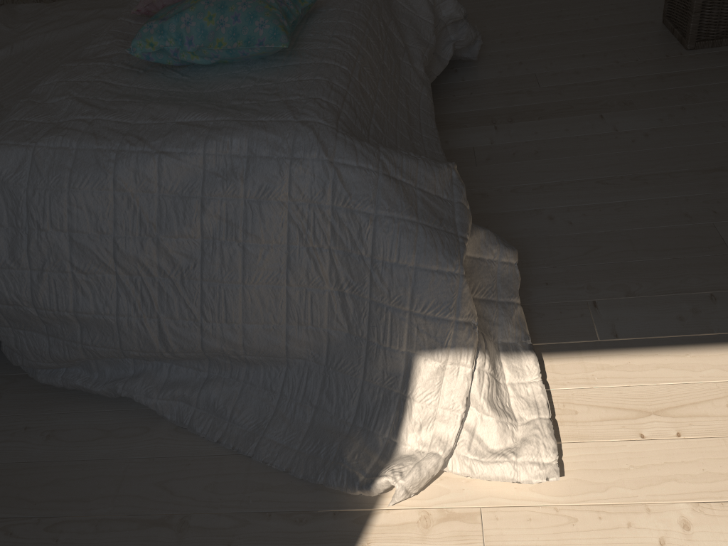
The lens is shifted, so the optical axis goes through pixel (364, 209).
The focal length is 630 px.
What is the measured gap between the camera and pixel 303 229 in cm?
113

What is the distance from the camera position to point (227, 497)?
112cm

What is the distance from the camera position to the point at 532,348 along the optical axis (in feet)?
3.93

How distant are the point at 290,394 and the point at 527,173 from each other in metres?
0.93

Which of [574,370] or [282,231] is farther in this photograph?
[574,370]

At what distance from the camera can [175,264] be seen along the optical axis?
117 cm

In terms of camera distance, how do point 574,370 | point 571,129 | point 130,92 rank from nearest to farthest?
point 574,370, point 130,92, point 571,129

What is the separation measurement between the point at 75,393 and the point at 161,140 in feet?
2.07

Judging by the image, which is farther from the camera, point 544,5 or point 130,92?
point 544,5

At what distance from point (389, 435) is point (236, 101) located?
0.70 metres

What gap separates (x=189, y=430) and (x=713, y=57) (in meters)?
2.00

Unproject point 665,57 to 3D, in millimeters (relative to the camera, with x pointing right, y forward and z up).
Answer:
(1046, 2175, 529)

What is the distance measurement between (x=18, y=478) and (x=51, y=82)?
32.0 inches

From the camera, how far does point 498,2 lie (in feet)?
9.31

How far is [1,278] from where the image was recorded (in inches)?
46.6

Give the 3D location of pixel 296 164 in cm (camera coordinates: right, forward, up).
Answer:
(-12, 111, 8)

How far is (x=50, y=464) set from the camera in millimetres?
1238

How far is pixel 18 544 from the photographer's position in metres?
1.11

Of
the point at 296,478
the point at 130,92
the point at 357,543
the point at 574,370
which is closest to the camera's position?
the point at 357,543

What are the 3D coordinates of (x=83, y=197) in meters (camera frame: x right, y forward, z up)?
(-0.51, 1.14, 0.02)

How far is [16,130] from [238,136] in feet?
1.46

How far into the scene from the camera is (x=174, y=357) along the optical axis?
1.23m

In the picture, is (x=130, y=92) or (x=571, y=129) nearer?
(x=130, y=92)
